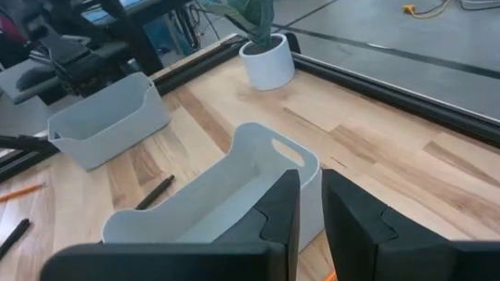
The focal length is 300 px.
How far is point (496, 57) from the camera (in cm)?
198.6
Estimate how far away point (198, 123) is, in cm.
56.5
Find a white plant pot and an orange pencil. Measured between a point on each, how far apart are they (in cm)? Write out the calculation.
White plant pot: pixel (268, 65), depth ≈ 55.6 cm
Orange pencil: pixel (30, 189), depth ≈ 55.1 cm
Gap in the image plane ≈ 49.7 cm
Depth gap = 55.6 − 55.1 = 0.5 cm
Distance = √(gap in the image plane² + depth gap²) = √(49.7² + 0.5²) = 49.7 cm
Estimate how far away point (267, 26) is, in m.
0.55
